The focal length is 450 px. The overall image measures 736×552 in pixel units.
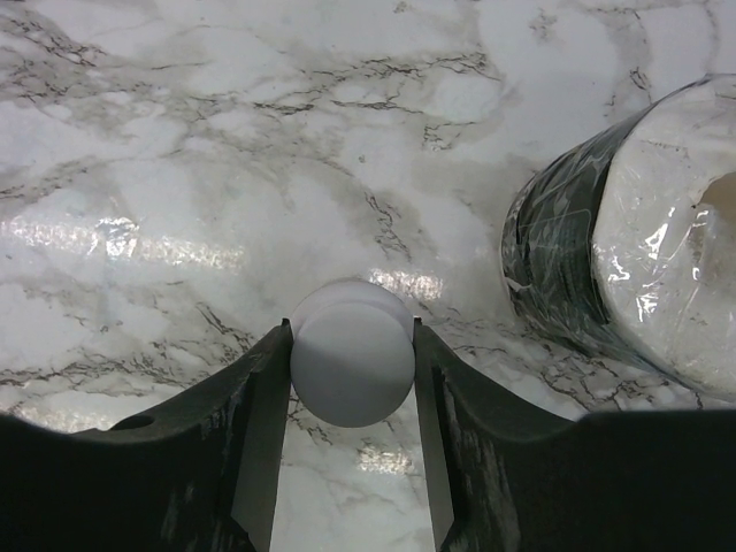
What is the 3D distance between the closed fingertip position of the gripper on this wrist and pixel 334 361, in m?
0.01

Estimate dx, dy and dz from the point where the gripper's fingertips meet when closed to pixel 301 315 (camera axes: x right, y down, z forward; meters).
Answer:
(-0.017, -0.007, 0.001)

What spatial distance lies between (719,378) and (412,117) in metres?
0.18

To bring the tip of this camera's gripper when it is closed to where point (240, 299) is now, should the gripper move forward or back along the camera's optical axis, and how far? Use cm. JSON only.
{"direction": "forward", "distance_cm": 8.3}

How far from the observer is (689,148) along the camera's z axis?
0.448 ft

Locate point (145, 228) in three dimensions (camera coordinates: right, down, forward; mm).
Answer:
(-115, -26, 230)

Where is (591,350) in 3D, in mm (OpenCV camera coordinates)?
(90, 29, 183)

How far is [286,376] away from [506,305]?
0.15m

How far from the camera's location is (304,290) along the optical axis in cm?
23.4

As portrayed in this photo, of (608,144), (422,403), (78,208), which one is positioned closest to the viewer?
(422,403)

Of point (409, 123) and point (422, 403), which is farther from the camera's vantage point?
point (409, 123)

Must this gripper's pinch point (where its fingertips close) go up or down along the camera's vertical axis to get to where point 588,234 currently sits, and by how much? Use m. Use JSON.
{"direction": "up", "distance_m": 0.034}

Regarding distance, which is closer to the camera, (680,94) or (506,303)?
(680,94)

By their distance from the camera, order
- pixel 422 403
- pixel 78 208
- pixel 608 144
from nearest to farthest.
1. pixel 422 403
2. pixel 608 144
3. pixel 78 208

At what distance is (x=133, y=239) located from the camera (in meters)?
0.23

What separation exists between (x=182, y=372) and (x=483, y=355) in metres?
0.16

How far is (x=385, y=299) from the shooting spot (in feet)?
0.48

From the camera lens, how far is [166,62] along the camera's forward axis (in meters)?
0.23

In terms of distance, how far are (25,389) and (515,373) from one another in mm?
251

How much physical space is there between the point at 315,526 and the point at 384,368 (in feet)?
0.46

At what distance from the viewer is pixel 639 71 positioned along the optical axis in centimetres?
24.9

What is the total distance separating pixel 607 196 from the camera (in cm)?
13.9

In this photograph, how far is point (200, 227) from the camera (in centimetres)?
23.2

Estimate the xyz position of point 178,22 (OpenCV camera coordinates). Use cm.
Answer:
(-10.0, -13.3, 23.3)

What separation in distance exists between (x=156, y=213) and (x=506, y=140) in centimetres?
18.8

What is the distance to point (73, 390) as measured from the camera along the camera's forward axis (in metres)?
0.23

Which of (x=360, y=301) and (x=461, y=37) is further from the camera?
(x=461, y=37)
